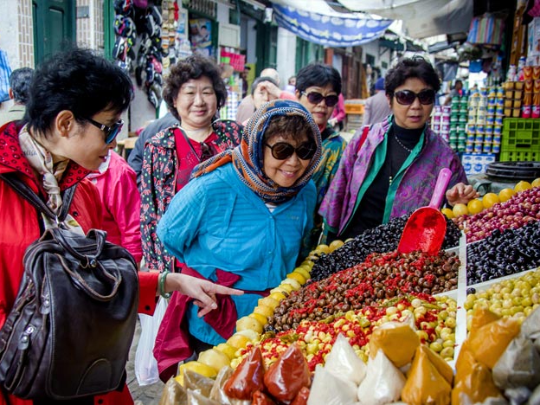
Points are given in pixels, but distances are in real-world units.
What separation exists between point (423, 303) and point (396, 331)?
2.37 feet

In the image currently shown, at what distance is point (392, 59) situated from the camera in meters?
26.9

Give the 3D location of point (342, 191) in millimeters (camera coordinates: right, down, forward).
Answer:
(470, -70, 3496)

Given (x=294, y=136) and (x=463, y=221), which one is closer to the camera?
(x=294, y=136)

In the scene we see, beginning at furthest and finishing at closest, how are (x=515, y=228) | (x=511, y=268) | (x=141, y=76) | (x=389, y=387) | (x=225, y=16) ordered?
(x=225, y=16) > (x=141, y=76) > (x=515, y=228) > (x=511, y=268) > (x=389, y=387)

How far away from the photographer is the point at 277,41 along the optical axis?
15.4 metres

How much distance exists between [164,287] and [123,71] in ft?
2.84

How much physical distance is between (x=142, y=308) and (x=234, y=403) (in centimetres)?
76

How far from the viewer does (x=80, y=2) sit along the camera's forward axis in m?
7.59

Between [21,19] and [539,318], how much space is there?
6.43 meters

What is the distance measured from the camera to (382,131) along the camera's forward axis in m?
3.52

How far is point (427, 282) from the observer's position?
2.29m

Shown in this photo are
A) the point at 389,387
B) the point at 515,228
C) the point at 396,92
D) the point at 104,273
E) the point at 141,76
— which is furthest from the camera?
the point at 141,76

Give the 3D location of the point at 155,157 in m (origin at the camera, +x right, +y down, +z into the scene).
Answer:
(-0.78, -0.30, 3.62)

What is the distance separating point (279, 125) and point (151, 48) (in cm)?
683

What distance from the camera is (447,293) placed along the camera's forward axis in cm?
217

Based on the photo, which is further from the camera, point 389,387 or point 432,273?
point 432,273

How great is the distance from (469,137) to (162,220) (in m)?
5.19

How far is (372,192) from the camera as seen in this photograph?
3475 millimetres

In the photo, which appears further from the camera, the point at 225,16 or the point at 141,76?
the point at 225,16

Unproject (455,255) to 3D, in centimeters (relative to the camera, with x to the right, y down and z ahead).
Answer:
(88, 25, 257)

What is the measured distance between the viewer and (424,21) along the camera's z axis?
1054 centimetres

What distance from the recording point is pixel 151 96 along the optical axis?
908 centimetres
